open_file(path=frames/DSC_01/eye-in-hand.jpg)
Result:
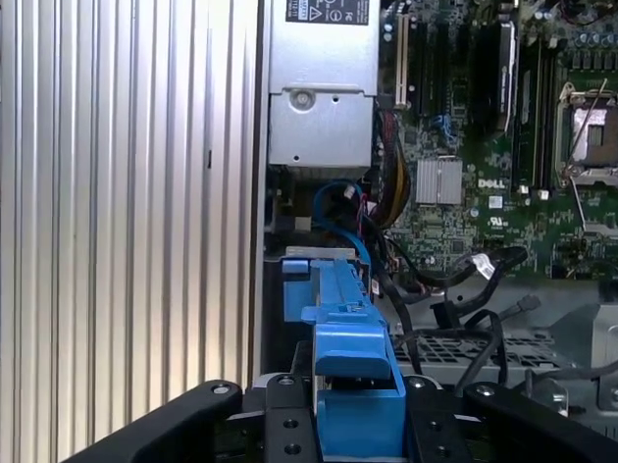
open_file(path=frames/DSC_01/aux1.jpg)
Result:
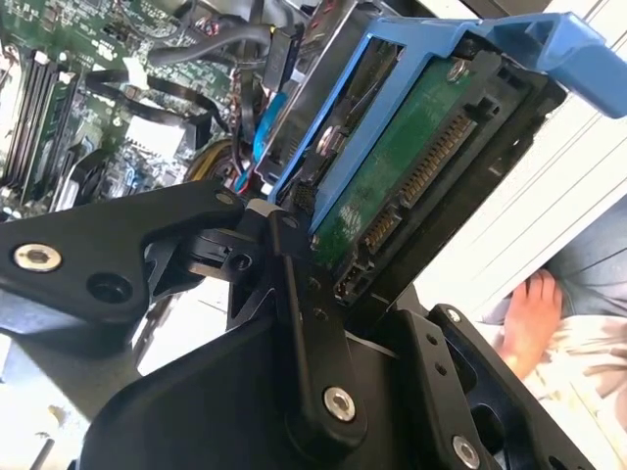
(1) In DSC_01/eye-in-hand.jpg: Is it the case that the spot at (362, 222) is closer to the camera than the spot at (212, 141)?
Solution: yes
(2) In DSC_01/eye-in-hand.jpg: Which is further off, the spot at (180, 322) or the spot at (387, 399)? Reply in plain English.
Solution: The farther one is the spot at (180, 322).
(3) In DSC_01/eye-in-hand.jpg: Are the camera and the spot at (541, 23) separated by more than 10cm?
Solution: yes
